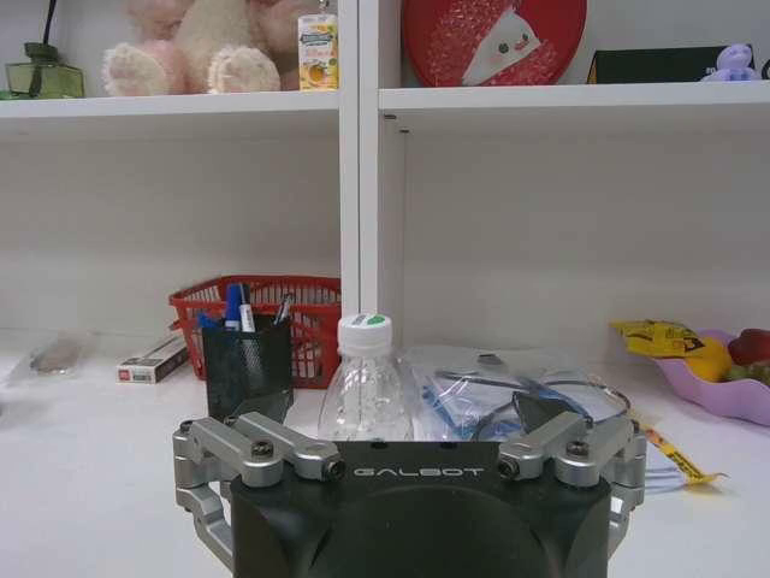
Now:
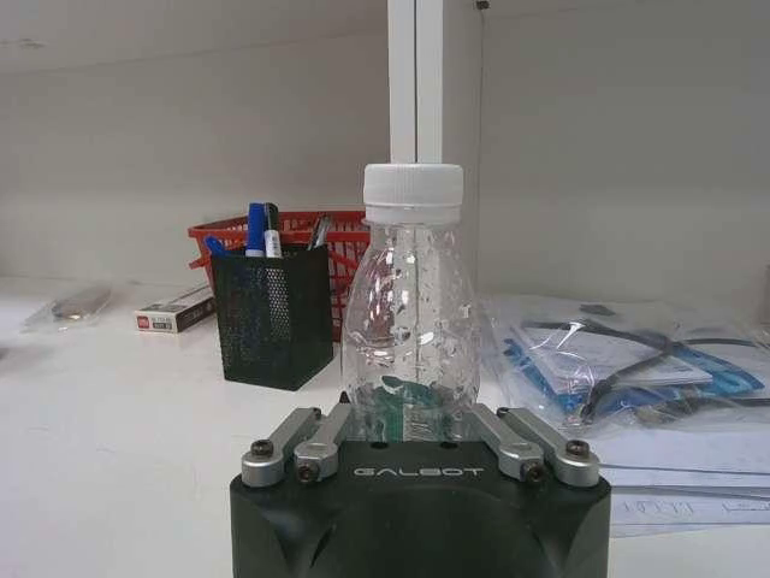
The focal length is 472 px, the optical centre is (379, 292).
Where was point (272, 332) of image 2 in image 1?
[250, 387]
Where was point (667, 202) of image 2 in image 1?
[540, 275]
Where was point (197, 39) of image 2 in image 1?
[172, 135]
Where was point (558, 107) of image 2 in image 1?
[462, 203]
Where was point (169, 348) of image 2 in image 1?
[149, 398]
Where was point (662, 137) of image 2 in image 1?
[535, 229]
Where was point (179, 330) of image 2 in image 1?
[157, 381]
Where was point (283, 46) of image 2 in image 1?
[244, 141]
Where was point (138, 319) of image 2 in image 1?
[120, 373]
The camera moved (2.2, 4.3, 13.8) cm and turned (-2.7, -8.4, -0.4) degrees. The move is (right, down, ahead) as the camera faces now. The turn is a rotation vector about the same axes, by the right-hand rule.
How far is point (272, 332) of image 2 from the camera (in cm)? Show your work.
In image 1: (250, 387)
Lens distortion: small
Corrected for the turn = (250, 387) rotated by (2.7, 8.4, 0.4) degrees = (322, 361)
Disparity in x = 322 - 272 = 50 px
Pixels from centre = 322 - 379 = -57 px
Depth = (focal length · move right - pixels from centre · move ahead) / disparity = (472 · 2.2 - (-57) · 13.8) / 50 = (1038.4 - (-786.6)) / 50 = 1825 / 50 = 36.5 cm
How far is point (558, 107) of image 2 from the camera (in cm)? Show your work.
In image 1: (462, 203)
Lens distortion: small
Corrected for the turn = (462, 203) rotated by (2.7, 8.4, 0.4) degrees = (538, 177)
Disparity in y = 177 - 107 = 70 px
Pixels from centre = 177 - 292 = -115 px
Depth = (focal length · move down - pixels from centre · move ahead) / disparity = (472 · 4.3 - (-115) · 13.8) / 70 = (2029.6 - (-1587)) / 70 = 3616.6 / 70 = 51.7 cm
